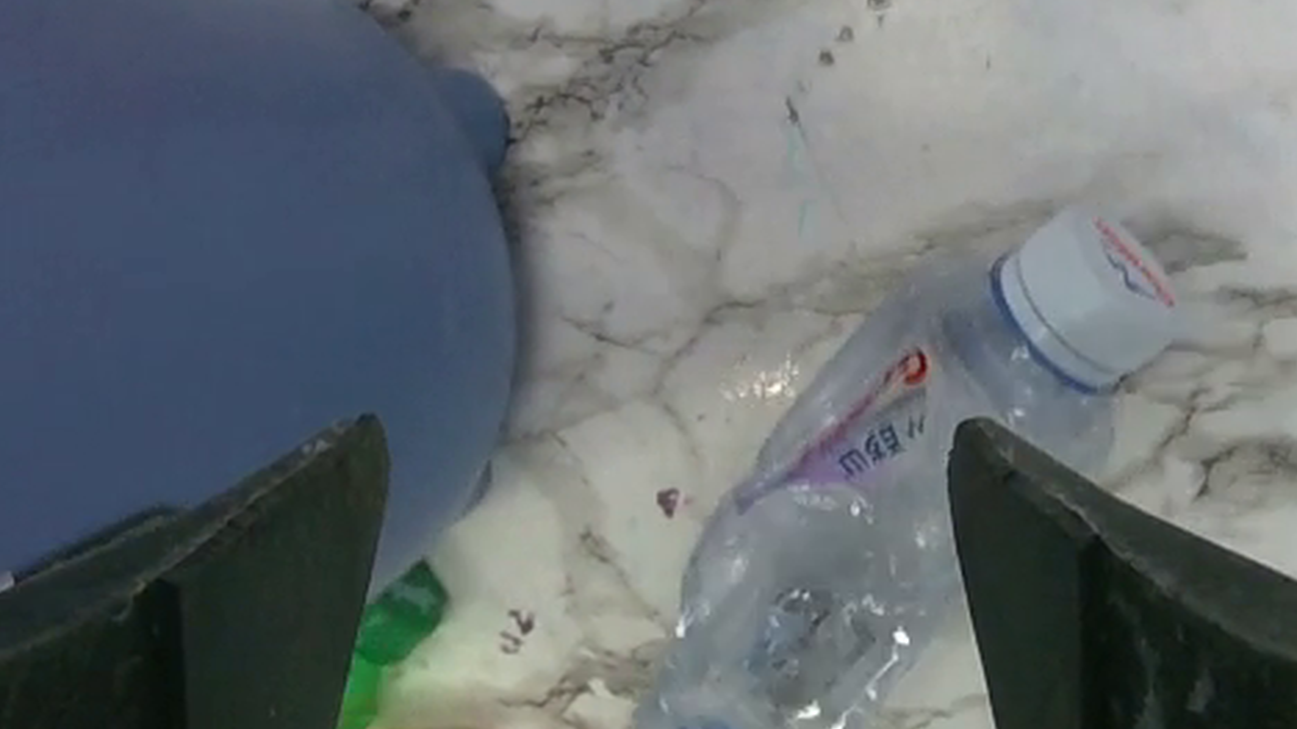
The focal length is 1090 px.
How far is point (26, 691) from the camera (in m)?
0.071
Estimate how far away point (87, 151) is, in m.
0.192
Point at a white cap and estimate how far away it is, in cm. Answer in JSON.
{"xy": [1090, 295], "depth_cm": 20.8}
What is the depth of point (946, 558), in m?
0.215
